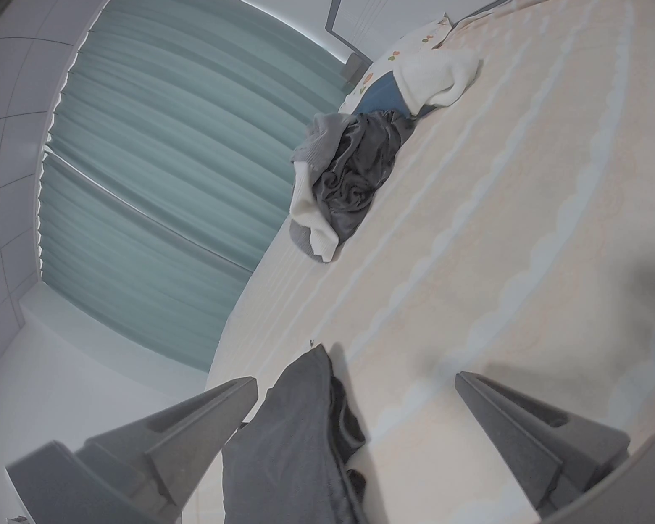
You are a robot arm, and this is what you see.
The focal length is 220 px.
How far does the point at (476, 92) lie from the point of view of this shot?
roughly 0.2 metres
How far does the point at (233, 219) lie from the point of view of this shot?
roughly 1.6 metres
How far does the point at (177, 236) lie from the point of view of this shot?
roughly 1.6 metres
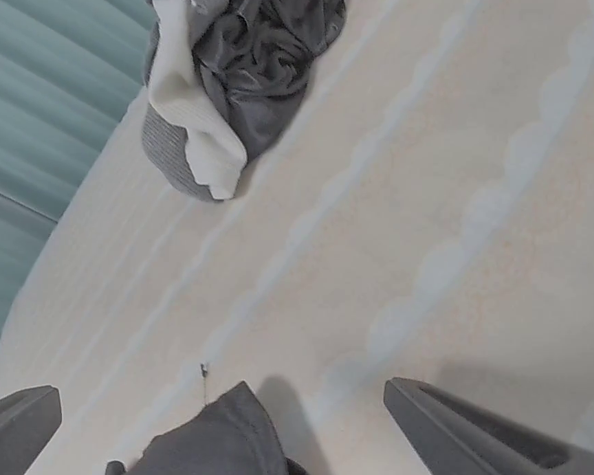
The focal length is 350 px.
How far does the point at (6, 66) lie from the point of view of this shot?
roughly 1.0 metres
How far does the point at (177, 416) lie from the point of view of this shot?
roughly 0.2 metres
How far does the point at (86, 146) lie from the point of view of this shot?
roughly 1.4 metres
